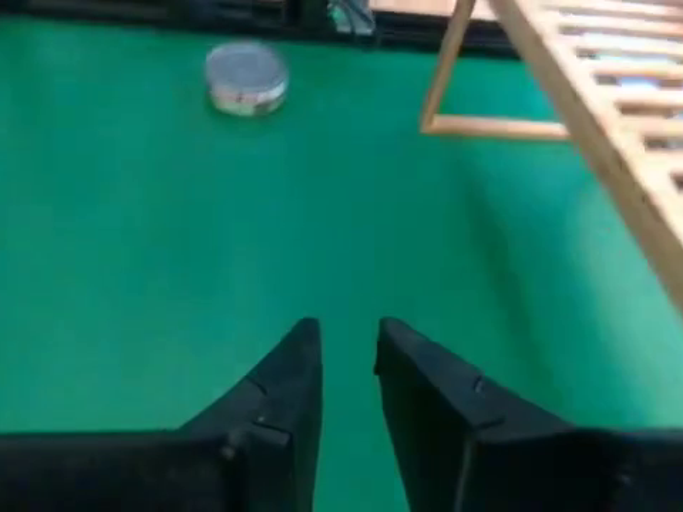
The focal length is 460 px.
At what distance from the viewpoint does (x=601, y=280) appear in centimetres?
41.0

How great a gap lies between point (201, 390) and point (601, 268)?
352mm

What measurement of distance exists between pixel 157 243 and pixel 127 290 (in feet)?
0.154

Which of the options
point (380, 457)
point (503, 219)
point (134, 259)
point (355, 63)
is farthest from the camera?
point (355, 63)

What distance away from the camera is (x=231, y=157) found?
43.0cm

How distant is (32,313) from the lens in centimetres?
30.1

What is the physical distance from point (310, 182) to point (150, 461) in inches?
15.83

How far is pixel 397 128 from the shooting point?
501 mm

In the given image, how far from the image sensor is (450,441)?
0.066 metres

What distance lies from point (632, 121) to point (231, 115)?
13.90 inches

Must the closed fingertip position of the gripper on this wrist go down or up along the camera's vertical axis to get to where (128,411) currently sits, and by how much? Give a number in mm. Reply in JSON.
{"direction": "down", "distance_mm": 77}

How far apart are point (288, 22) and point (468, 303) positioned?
16.44 inches

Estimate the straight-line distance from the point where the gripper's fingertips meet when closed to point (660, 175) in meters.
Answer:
0.183

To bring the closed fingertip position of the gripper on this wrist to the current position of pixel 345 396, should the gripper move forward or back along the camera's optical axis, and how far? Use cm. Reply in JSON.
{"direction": "forward", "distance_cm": 19.6}

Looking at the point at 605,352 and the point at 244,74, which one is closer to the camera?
the point at 605,352

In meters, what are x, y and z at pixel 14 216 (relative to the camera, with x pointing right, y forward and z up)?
(-0.260, 0.347, 0.031)

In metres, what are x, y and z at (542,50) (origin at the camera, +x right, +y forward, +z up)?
(0.119, 0.283, 0.123)

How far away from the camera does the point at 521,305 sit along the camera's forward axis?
0.379m

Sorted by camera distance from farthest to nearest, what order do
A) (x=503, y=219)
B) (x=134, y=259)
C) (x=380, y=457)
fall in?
(x=503, y=219) > (x=134, y=259) > (x=380, y=457)

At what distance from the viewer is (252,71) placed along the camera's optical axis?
18.36 inches

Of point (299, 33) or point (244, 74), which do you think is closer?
point (244, 74)

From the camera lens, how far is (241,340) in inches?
12.45

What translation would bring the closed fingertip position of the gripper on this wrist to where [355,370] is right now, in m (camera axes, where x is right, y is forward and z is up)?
(0.006, 0.208, -0.059)

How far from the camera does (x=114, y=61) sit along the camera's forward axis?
497 mm

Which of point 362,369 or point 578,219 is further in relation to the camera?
point 578,219

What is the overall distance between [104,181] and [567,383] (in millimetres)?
402

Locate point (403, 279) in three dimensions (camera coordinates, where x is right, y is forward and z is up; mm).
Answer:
(49, 375, -19)
